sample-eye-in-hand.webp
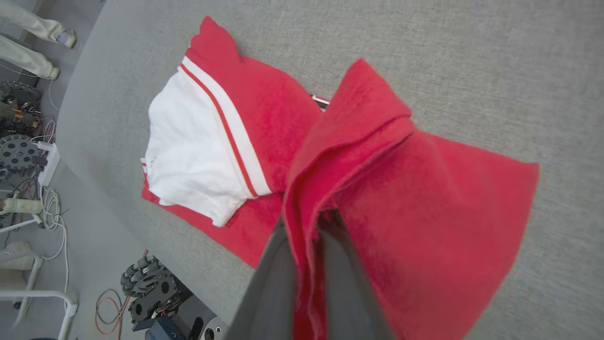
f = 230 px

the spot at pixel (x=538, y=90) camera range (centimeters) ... 12.5
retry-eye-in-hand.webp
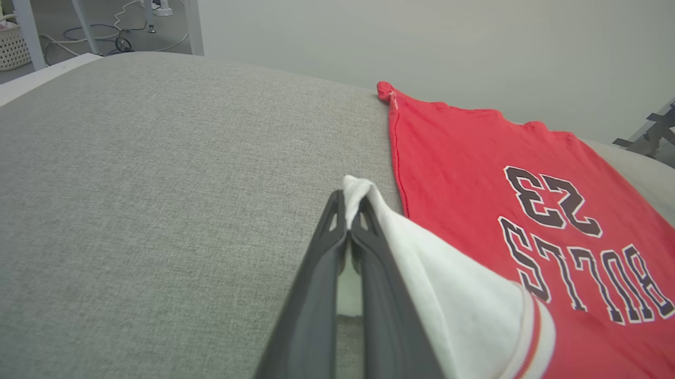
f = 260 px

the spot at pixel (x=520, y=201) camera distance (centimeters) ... 24.6
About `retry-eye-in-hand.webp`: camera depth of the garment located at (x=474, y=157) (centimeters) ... 28.7
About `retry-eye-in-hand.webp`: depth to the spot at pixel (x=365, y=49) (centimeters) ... 57.4
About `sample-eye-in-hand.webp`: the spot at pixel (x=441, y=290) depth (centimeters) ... 12.7
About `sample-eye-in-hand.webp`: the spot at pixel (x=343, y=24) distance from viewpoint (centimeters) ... 18.4
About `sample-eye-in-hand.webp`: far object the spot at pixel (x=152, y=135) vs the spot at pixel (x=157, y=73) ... spot at pixel (x=157, y=73)
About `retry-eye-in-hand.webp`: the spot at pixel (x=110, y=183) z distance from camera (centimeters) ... 17.9
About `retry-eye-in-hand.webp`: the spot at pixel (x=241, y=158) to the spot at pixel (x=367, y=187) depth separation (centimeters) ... 12.2
